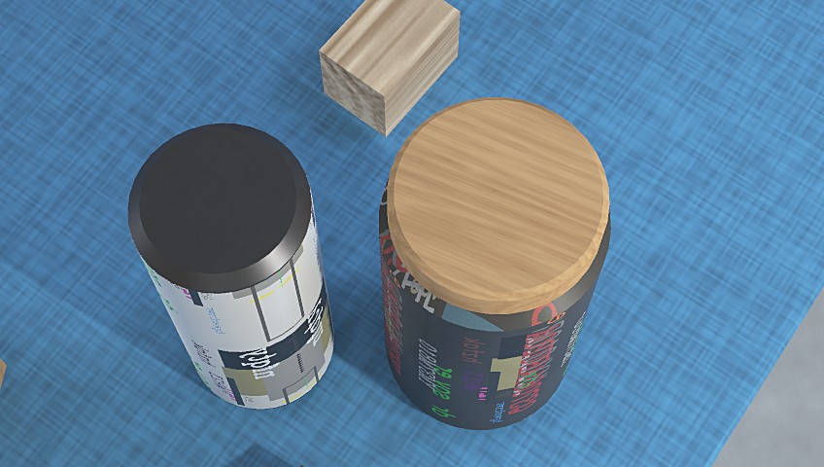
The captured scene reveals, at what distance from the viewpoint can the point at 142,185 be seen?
405mm

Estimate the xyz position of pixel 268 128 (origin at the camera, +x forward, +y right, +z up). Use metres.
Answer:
(0.561, -0.057, 0.042)

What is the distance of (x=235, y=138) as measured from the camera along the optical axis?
0.41 m

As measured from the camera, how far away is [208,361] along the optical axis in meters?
0.47

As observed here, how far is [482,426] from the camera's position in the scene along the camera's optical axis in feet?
1.65

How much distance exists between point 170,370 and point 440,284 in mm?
170

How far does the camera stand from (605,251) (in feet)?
1.35

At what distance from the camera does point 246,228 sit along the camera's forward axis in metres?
0.40

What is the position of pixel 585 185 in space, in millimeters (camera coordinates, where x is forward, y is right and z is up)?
(399, 49, 14)

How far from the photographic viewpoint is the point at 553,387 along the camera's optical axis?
499mm

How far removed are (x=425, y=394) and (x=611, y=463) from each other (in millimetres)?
76

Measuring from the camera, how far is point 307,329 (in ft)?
1.51

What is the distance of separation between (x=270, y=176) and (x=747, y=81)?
24.4 centimetres

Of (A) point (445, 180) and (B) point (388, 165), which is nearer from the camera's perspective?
(A) point (445, 180)

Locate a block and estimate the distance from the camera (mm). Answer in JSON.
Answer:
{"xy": [389, 57], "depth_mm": 533}

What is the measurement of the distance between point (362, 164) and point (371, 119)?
18 millimetres

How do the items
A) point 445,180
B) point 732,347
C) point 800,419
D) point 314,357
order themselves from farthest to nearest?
point 800,419
point 732,347
point 314,357
point 445,180

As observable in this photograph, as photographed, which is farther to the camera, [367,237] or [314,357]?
[367,237]
